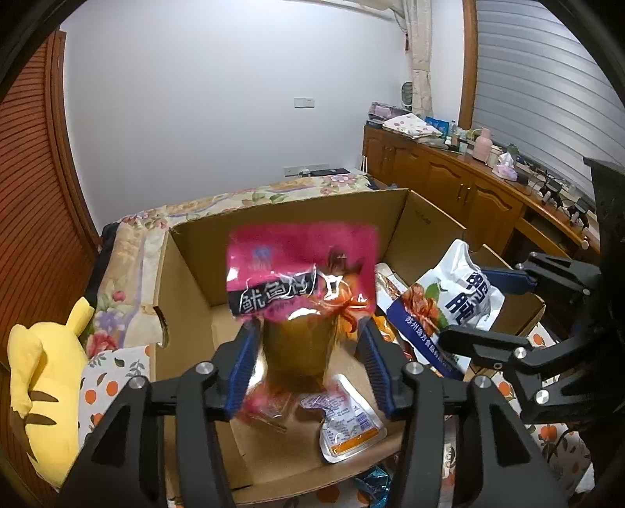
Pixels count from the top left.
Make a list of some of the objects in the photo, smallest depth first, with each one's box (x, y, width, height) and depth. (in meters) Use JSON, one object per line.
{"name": "cardboard box", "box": [152, 189, 392, 315], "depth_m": 0.307}
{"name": "wooden cabinet", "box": [459, 177, 63, 77], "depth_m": 1.058}
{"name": "pink bottle", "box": [473, 128, 20, 35], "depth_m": 1.131}
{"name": "wooden cabinet", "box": [415, 155, 57, 68], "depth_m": 1.313}
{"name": "folded white cloth", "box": [382, 113, 60, 26], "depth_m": 1.488}
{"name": "wooden cabinet", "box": [386, 145, 42, 48], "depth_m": 1.609}
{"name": "wooden cabinet", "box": [363, 131, 25, 53], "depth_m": 1.893}

